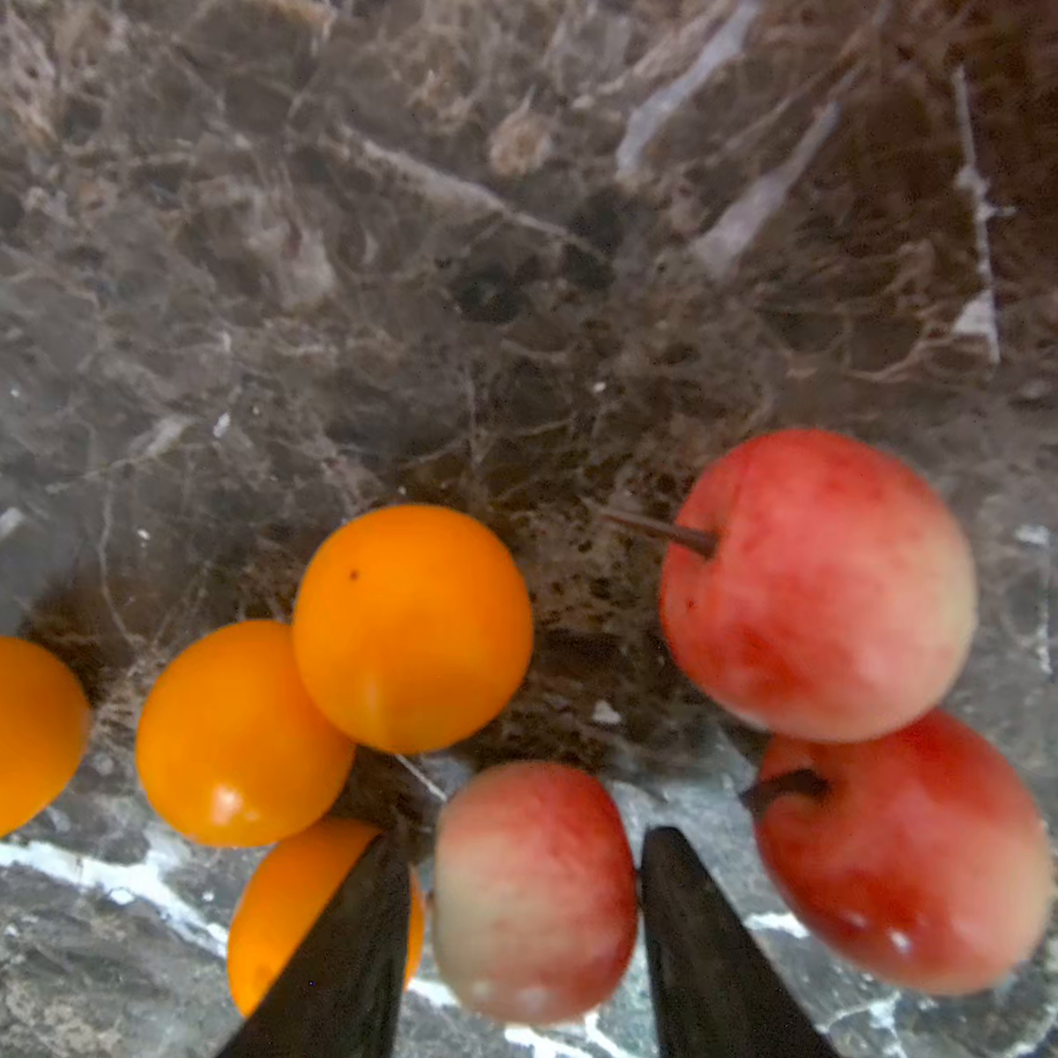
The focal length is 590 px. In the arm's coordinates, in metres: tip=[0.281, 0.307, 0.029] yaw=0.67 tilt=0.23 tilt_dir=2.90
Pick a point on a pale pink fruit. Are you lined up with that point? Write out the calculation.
Pale pink fruit: at (535, 892)
Spot straight below the gripper: (529, 865)
Gap right in the image: about 0.003 m
Gap up in the image: about 0.008 m (measured parallel to the ground, though from here the point appears below the landing spot)
Image right, in the arm's axes = (cos(yaw), sin(yaw)) = (cos(0.67), sin(0.67)) = (0.784, 0.621)
Image up, in the arm's axes = (-sin(yaw), cos(yaw)) = (-0.621, 0.784)
Move = gap right * image right + gap up * image up = 0.003 * (0.784, 0.621) + 0.008 * (-0.621, 0.784) = (-0.003, 0.008) m
New position = tip + move = (0.281, 0.307) + (-0.003, 0.008) = (0.278, 0.315) m
Distance to move = sqrt((-0.003)^2 + 0.008^2) = 0.009 m
Lined up (within 0.02 m)? 0.009 < 0.02, so yes
